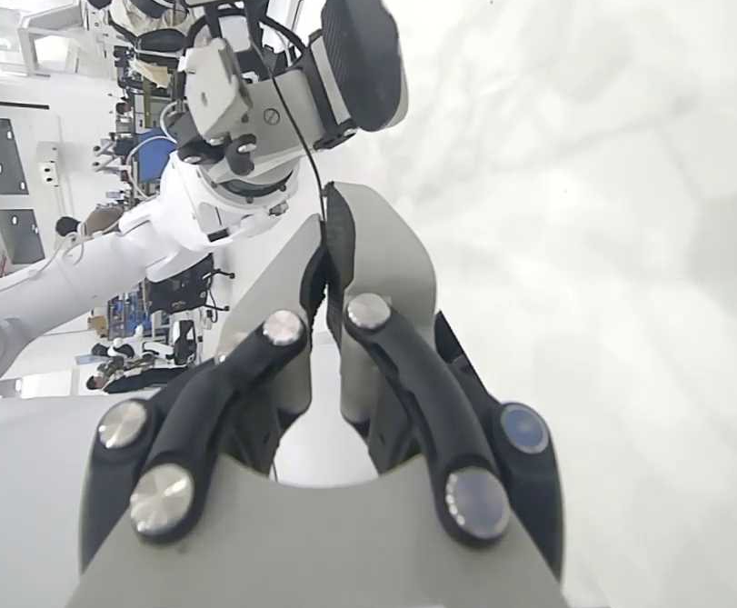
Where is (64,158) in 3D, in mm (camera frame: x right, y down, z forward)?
(-3680, -1757, 4462)

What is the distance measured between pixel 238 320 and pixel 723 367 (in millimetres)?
204

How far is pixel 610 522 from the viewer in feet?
0.825

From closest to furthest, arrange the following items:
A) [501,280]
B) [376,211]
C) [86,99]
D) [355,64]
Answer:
[376,211]
[355,64]
[501,280]
[86,99]

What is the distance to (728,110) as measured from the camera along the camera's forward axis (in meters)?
0.158

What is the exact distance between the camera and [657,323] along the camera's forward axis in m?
0.206

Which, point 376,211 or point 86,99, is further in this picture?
point 86,99

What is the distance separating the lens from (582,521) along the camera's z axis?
10.44 inches

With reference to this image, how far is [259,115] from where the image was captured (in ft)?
0.626

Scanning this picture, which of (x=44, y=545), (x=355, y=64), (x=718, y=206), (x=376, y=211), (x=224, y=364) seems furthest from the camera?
(x=44, y=545)

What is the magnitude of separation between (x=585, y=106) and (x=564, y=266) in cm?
9.1

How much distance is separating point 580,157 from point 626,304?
0.266 feet

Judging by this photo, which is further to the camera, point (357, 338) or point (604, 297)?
point (604, 297)

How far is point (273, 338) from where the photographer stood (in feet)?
0.279

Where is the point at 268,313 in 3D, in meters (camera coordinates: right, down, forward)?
(-0.023, 0.001, 0.094)

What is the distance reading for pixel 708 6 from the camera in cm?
15.2

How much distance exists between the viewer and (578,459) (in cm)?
26.1

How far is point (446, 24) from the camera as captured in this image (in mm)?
274

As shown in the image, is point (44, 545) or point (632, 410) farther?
point (44, 545)

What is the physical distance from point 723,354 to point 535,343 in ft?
0.318

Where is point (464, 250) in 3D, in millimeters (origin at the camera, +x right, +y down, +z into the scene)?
(74, -45, 313)

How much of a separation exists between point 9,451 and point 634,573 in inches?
18.62
